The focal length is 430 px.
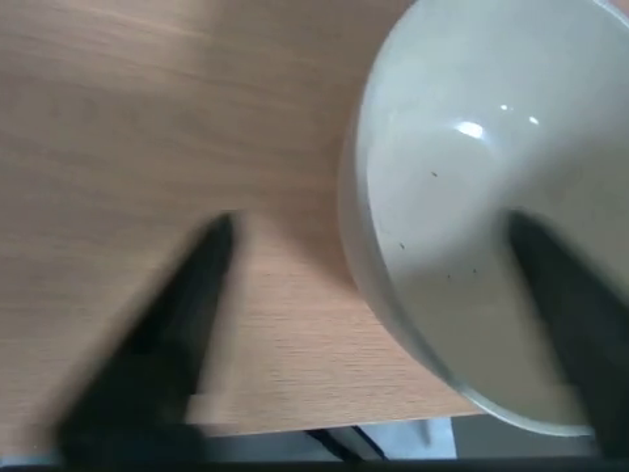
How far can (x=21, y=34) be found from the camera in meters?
0.128

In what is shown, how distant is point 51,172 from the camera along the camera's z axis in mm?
125

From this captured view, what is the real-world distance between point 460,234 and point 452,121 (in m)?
0.046

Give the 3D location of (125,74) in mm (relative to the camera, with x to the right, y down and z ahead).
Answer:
(-59, -51, 136)

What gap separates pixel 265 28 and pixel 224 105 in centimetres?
3.5

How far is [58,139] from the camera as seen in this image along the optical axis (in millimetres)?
127

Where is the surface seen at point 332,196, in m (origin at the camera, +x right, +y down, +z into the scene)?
(0.007, -0.015, 0.154)

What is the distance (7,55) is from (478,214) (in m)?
0.169

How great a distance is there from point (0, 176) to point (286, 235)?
8.2 centimetres

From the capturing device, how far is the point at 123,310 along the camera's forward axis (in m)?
0.133

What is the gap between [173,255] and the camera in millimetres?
134

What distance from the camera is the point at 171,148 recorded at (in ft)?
0.450

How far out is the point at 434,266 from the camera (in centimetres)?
16.6

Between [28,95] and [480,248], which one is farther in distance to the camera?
[480,248]

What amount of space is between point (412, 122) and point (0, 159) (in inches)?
5.20

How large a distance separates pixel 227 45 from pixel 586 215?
156mm

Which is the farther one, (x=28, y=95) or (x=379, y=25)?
(x=379, y=25)

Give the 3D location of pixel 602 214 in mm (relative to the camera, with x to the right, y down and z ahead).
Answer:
(118, -9, 165)

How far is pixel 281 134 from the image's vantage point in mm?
151

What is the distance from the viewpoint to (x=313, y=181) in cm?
15.2
